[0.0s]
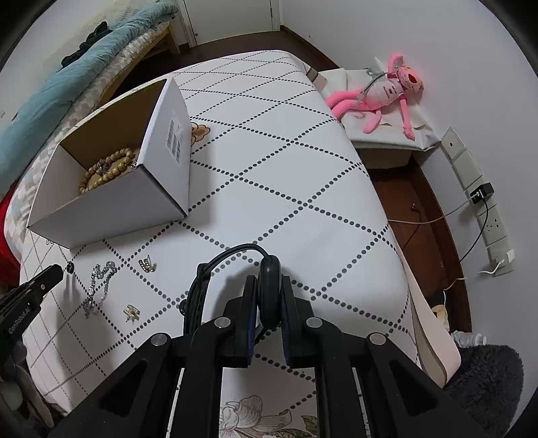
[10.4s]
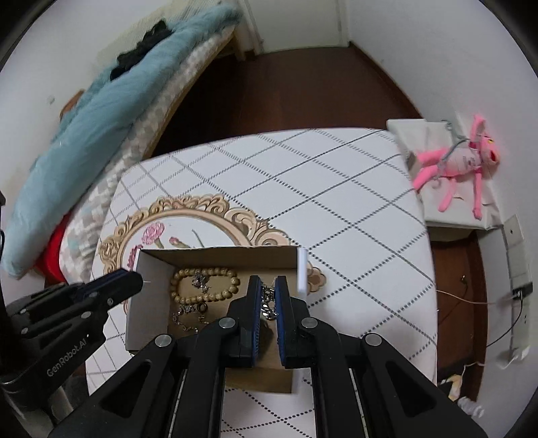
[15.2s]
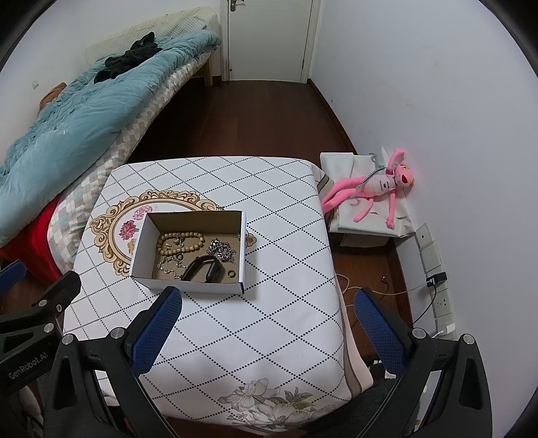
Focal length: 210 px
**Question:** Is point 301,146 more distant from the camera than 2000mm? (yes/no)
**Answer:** No

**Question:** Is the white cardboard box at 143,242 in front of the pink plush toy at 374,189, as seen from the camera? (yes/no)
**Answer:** Yes

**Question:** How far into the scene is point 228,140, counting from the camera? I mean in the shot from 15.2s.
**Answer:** 1244mm

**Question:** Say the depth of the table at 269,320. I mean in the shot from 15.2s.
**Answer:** 316mm

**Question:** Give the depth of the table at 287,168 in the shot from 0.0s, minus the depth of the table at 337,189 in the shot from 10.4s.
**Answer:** -83mm

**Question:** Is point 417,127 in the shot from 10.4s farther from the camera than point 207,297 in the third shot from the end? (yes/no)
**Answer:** Yes

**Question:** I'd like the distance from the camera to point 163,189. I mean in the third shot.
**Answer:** 442mm

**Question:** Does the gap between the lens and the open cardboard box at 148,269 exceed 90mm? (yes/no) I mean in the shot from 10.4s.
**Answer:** Yes

